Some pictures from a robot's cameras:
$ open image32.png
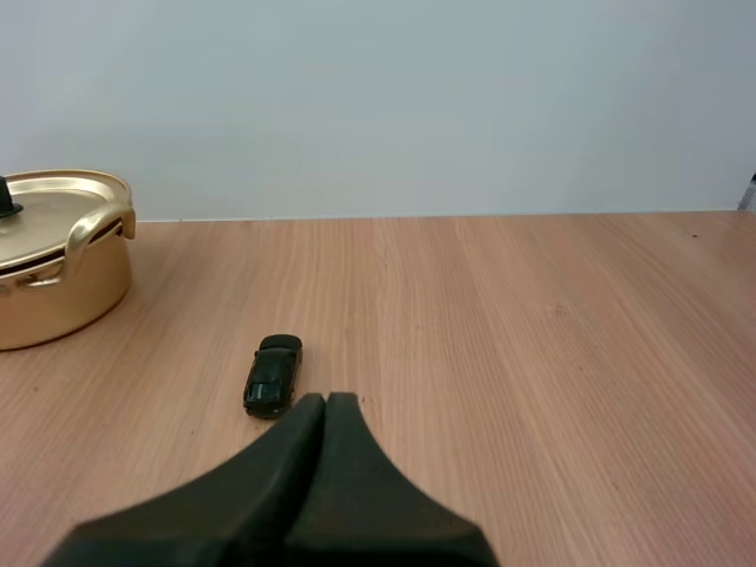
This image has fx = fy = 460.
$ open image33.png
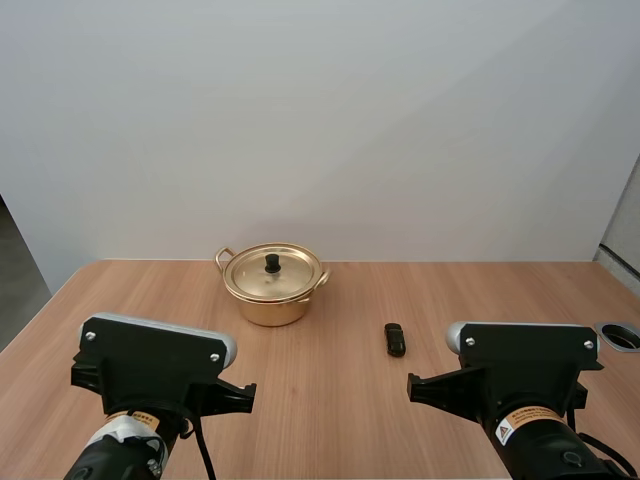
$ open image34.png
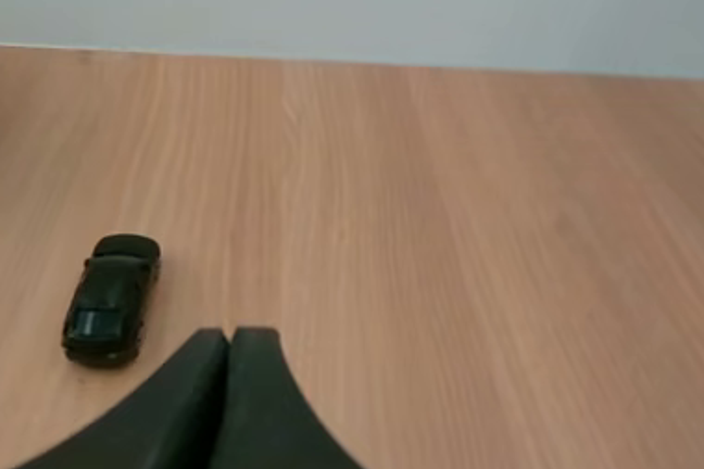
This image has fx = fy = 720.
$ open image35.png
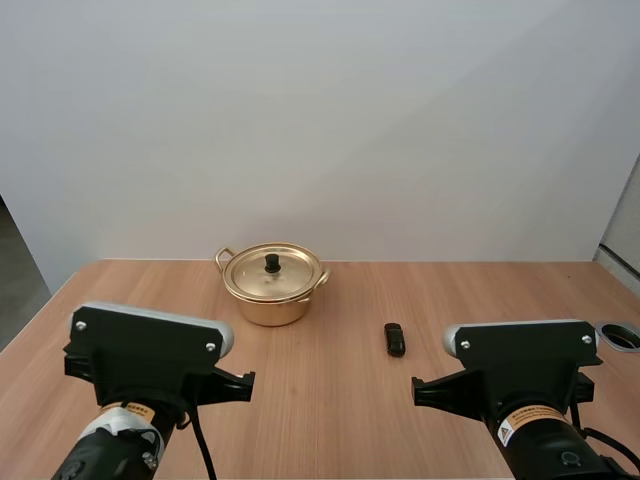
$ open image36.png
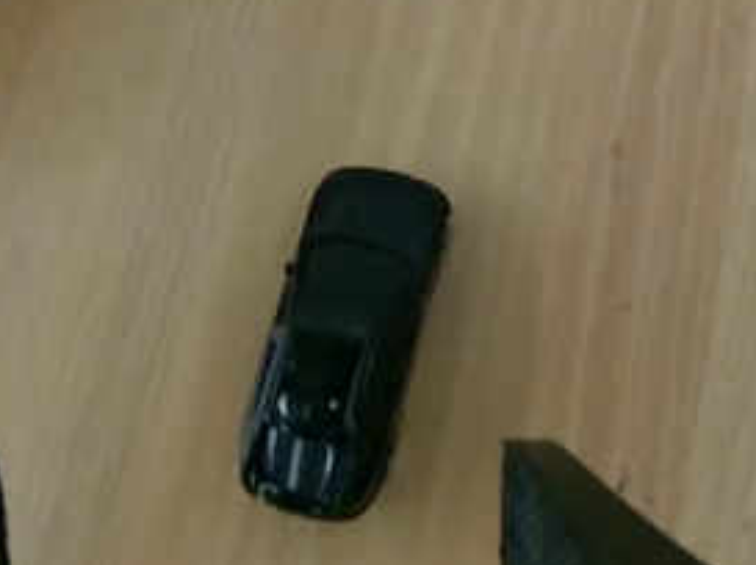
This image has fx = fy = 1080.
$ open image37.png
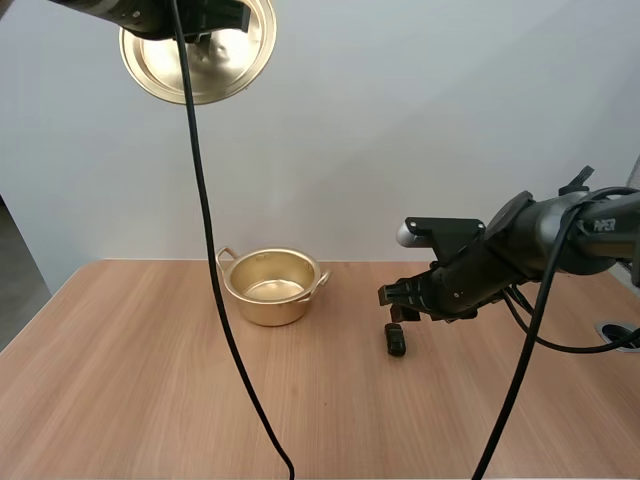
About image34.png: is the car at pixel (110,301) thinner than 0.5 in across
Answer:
No.
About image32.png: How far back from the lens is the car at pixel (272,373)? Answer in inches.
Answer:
10.7 in.
